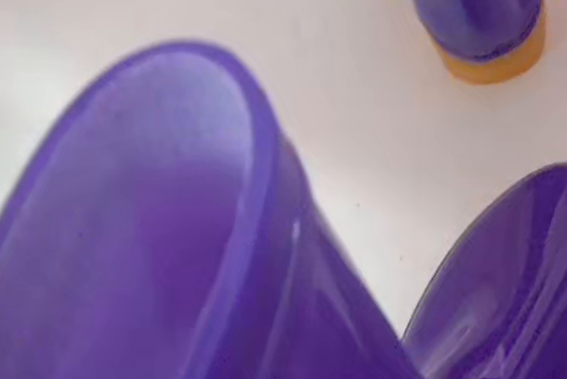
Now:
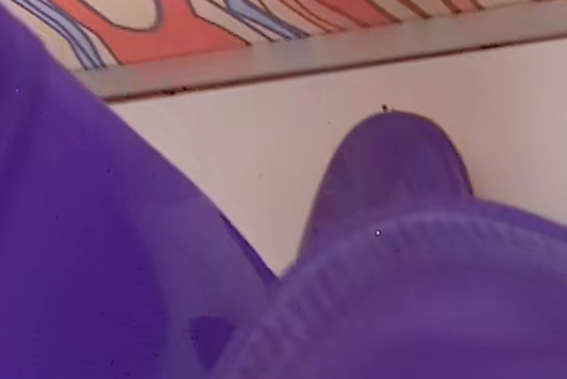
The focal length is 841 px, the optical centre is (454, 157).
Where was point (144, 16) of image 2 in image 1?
out of view
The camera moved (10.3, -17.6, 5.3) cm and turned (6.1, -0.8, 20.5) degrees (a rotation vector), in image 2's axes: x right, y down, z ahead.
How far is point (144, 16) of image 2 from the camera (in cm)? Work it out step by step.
Match in image 1: out of view, so can't triangulate
Depth ≈ 50.8 cm
